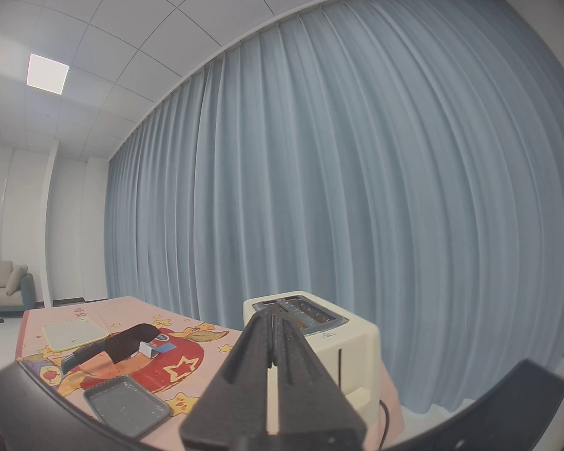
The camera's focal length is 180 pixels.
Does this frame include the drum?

no

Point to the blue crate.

no blue crate in this image

